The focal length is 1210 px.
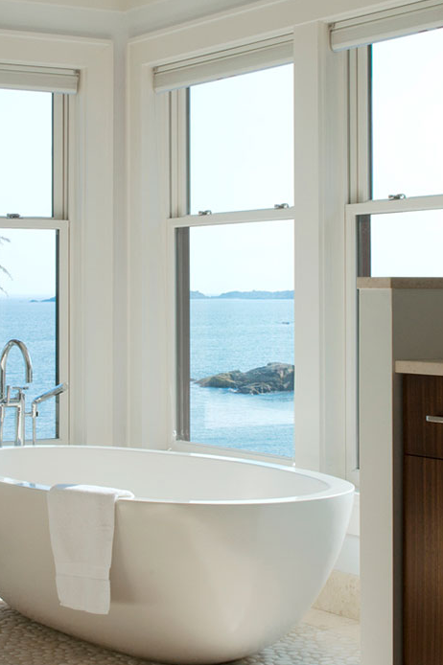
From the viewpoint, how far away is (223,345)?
17.5ft

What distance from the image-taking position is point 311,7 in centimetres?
467

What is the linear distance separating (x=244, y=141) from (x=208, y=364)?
1013 millimetres

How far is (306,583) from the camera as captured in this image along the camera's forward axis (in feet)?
12.6

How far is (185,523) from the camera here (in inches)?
144

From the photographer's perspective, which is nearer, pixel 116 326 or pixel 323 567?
pixel 323 567

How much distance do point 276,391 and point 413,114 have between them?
4.30ft

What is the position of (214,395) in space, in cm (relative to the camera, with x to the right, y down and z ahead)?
(-3, 28, 541)

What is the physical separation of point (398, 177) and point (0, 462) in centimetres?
198

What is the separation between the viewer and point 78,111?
5683 mm

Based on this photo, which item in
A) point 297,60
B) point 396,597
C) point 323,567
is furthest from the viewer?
point 297,60

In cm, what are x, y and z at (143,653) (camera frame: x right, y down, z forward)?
(-25, 103, 394)

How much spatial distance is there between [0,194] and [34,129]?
36 centimetres

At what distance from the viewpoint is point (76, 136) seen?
5.70 m

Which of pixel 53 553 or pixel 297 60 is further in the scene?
pixel 297 60

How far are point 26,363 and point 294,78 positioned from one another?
5.42 feet

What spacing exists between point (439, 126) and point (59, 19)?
2.15 meters

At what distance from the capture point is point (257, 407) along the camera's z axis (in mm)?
5157

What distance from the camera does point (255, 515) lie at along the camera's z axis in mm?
3623

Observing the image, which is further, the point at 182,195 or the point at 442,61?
the point at 182,195

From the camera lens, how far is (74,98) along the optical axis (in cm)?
569

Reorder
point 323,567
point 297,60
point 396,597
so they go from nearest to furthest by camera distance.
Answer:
point 396,597 < point 323,567 < point 297,60

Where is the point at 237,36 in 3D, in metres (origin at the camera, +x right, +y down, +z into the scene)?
(0.07, -1.24, 5.03)
